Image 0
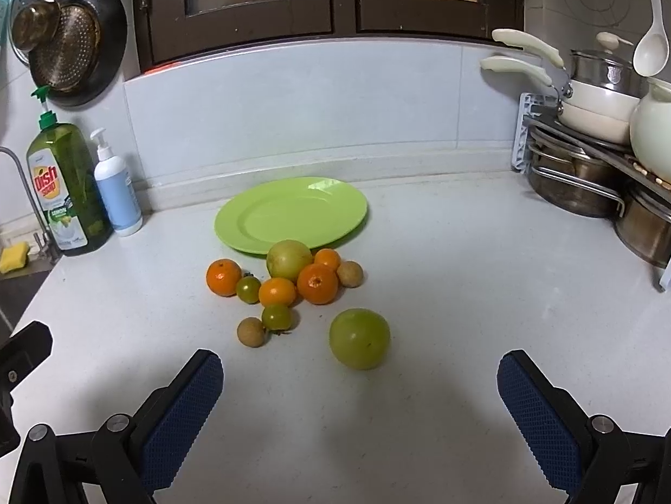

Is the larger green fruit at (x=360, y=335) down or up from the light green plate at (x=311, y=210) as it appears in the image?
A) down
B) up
A) down

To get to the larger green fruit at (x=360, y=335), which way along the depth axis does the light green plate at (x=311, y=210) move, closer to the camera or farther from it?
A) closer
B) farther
A) closer

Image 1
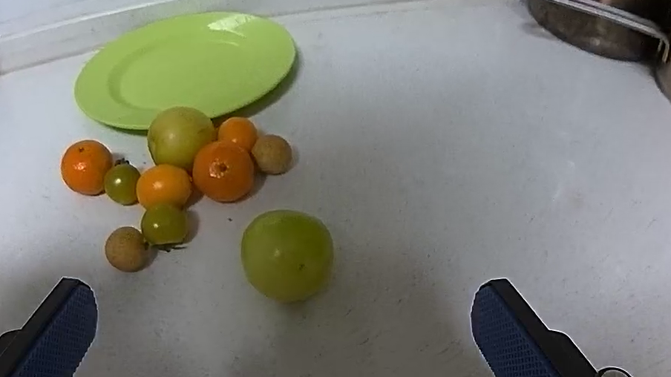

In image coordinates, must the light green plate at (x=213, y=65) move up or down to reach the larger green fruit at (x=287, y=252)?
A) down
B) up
A) down

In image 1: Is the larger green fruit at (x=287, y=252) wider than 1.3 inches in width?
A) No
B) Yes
B) Yes

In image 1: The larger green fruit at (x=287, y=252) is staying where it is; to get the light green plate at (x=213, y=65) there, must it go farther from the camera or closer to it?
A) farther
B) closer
B) closer

